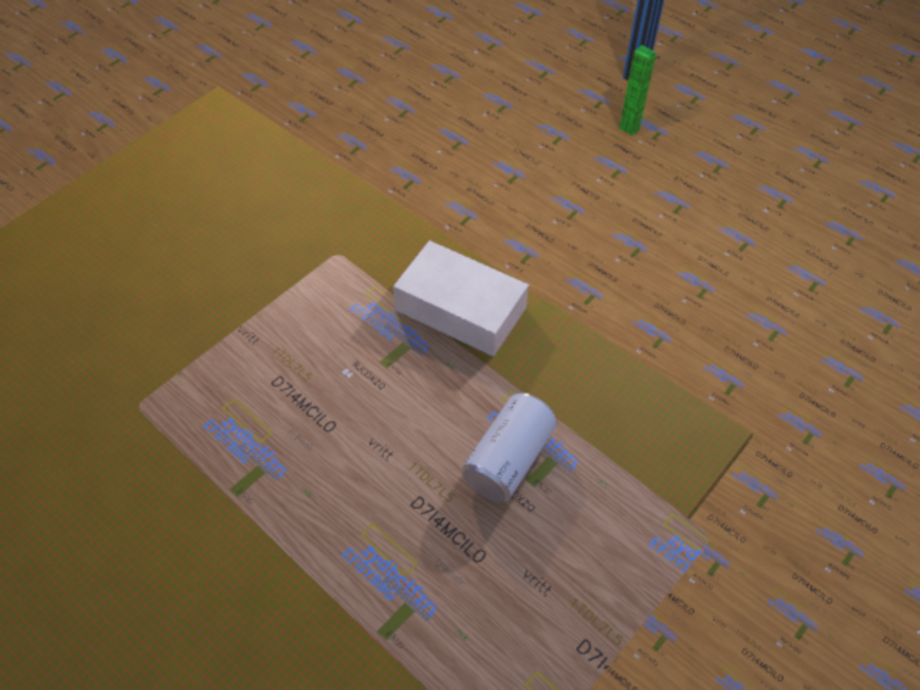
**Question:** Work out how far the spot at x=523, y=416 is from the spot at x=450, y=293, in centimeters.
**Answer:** 21.3 cm

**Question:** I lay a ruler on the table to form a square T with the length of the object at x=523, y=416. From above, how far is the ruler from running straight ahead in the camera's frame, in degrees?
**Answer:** 58 degrees

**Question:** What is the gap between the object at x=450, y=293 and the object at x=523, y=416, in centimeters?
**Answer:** 8.9 cm

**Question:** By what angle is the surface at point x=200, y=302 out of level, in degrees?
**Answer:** 0 degrees

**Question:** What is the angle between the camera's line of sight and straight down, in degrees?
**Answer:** 35 degrees

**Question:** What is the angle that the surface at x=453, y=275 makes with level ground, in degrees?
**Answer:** 0 degrees

